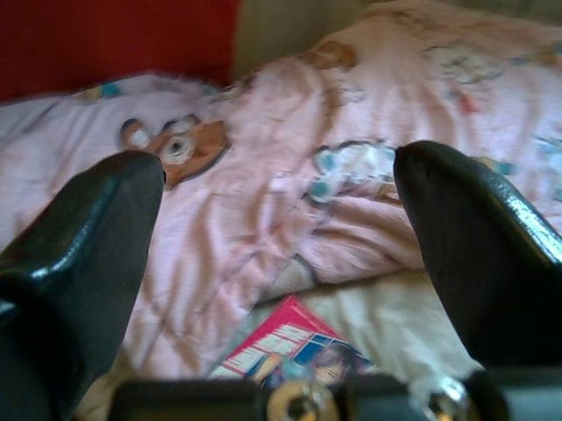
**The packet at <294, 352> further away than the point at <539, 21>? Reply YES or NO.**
NO

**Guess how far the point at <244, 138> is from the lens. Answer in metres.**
Roughly 0.55 m from the viewpoint.

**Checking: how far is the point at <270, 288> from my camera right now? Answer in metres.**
0.37 m or so.

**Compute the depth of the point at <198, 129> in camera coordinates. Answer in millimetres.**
Looks like 551 mm.

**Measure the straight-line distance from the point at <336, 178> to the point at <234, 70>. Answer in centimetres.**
That's roughly 48 cm.

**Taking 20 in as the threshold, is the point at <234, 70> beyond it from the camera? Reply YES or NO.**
YES

